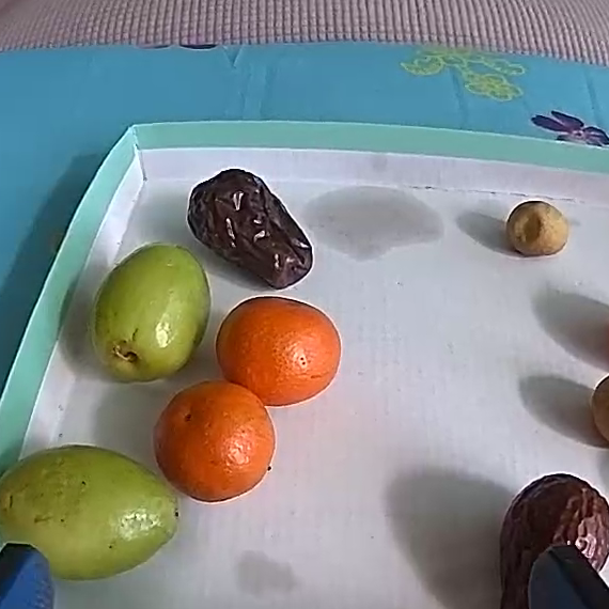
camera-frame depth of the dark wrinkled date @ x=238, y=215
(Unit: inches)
about 9.6 in
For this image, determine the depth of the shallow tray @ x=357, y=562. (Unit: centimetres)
about 18.9 cm
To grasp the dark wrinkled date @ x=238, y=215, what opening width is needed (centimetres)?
about 3.3 cm
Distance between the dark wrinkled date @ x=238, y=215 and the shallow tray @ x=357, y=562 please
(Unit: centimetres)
about 13.5 cm
